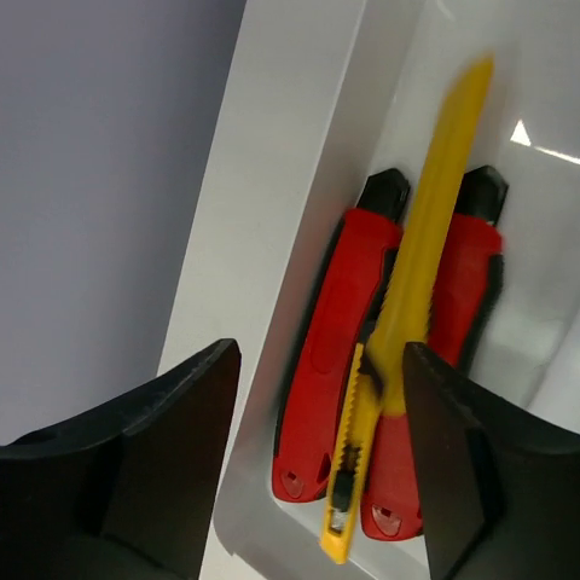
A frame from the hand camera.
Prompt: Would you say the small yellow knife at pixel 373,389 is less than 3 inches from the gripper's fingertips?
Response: yes

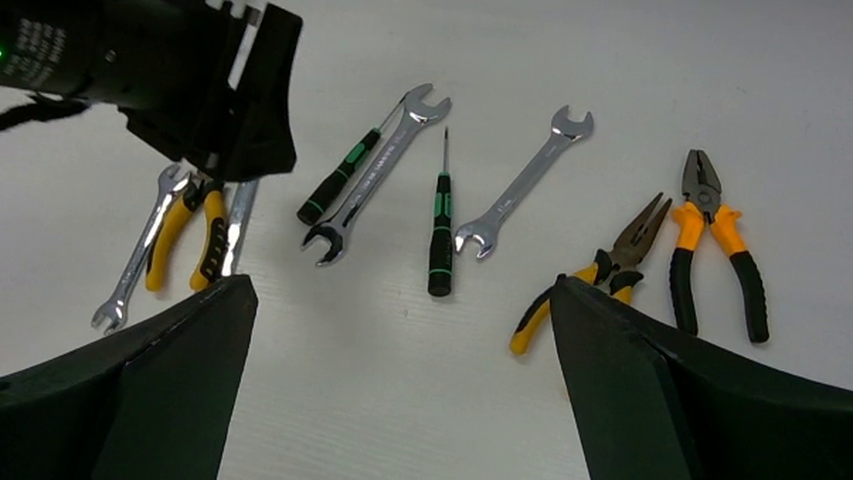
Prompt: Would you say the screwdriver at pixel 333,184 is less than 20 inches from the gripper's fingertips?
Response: yes

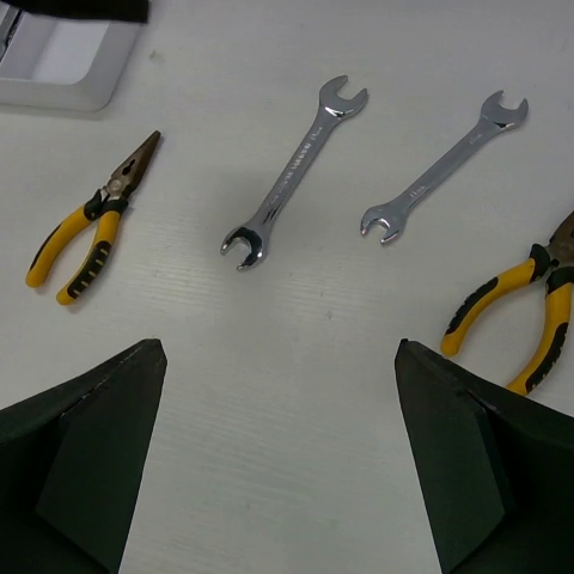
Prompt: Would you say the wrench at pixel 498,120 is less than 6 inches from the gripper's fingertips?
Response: no

